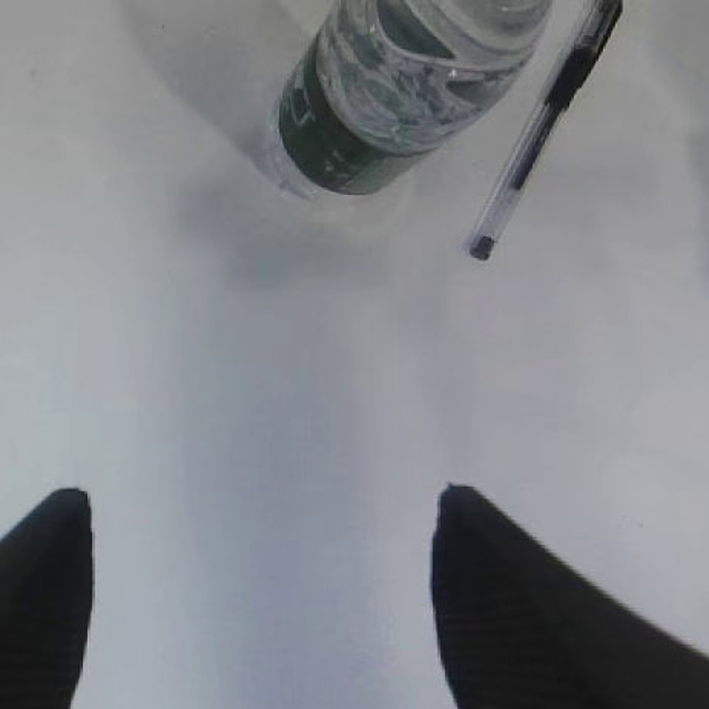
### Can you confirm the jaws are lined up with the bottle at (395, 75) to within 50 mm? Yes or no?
no

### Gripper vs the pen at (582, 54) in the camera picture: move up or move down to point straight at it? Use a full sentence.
In the wrist camera frame, the gripper points at the pen at (582, 54) by going up.

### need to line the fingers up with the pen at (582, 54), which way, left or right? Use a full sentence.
From the hand's current position, the pen at (582, 54) is to the right.

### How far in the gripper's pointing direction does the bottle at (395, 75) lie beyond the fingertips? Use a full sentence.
For the fingertips to be even with the bottle at (395, 75), the arm must advance 139 mm.

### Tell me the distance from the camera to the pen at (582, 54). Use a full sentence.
The range from the camera to the pen at (582, 54) is 362 mm.

